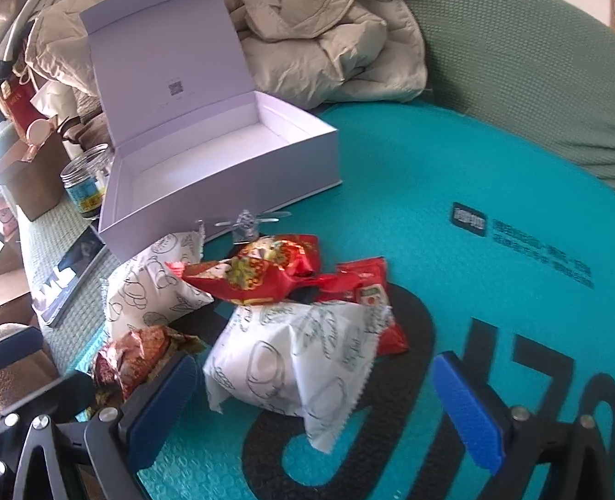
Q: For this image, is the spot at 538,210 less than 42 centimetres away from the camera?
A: Yes.
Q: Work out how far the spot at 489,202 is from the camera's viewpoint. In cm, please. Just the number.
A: 25.9
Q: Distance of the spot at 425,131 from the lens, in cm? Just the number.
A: 36.2
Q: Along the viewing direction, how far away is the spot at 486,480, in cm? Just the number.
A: 10.4
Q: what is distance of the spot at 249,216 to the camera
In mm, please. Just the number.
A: 227
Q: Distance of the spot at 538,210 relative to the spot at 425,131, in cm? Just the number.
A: 19.6
